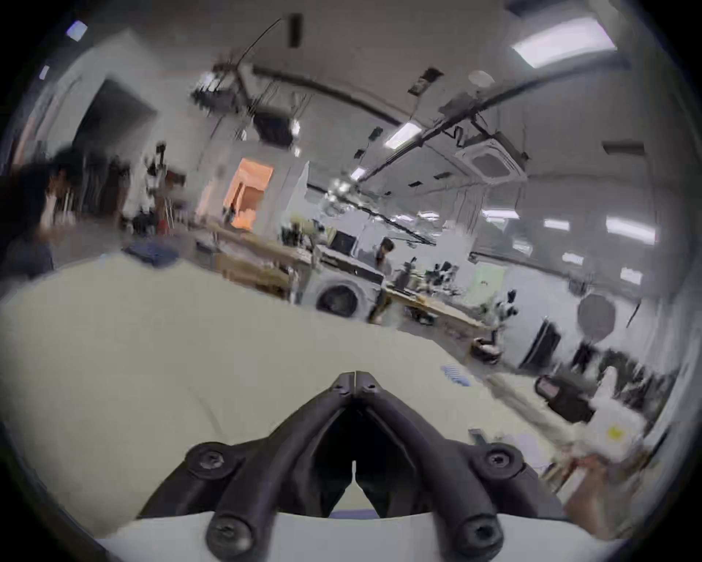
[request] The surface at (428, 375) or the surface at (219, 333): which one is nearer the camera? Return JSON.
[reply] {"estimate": "surface at (219, 333)"}
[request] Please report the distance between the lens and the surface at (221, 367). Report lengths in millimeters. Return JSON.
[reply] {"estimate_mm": 427}
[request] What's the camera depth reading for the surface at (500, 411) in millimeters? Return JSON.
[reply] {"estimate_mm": 714}
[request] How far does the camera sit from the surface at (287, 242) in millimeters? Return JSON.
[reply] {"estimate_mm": 2832}
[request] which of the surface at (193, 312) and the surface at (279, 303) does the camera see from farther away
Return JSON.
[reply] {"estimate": "surface at (279, 303)"}
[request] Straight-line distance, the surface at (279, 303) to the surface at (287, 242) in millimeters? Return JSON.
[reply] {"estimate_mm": 2021}
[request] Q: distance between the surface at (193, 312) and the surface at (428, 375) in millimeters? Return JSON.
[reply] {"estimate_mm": 1000}
